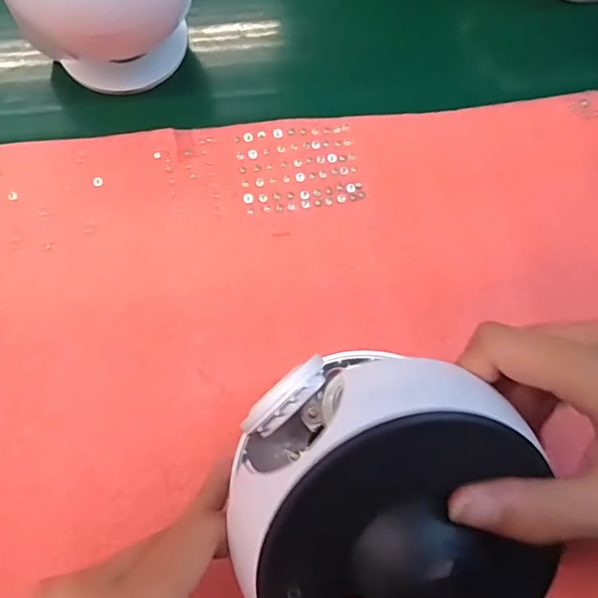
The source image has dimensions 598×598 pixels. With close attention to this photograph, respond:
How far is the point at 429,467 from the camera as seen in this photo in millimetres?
174

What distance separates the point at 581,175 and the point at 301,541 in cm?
30.6

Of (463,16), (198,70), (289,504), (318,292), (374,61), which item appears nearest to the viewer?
(289,504)

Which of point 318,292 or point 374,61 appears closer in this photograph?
point 318,292

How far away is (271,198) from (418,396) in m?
0.19

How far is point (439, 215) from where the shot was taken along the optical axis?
34.2 centimetres

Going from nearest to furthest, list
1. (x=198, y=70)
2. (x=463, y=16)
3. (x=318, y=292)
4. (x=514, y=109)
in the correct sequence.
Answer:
(x=318, y=292)
(x=514, y=109)
(x=198, y=70)
(x=463, y=16)

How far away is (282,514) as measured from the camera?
0.547ft

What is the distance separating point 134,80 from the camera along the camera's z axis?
364 millimetres

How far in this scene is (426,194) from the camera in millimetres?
345

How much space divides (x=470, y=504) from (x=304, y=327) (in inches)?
6.51

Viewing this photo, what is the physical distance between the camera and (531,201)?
1.149 feet

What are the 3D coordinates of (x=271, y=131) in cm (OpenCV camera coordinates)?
(-1.9, -11.3, 34.5)

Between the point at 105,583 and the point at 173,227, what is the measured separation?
8.07 inches

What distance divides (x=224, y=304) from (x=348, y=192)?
0.11 metres

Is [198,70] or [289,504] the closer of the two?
[289,504]

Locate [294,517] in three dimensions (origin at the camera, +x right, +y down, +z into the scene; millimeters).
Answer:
(-2, 65, 168)

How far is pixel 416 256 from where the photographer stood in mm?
337

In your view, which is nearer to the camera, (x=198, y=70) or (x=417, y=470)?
(x=417, y=470)

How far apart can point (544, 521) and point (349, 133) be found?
0.846 ft

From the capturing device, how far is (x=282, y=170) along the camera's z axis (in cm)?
34.2

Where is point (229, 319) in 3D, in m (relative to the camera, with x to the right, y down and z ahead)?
(-0.041, 0.011, 0.316)

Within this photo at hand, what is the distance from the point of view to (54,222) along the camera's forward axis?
0.32m
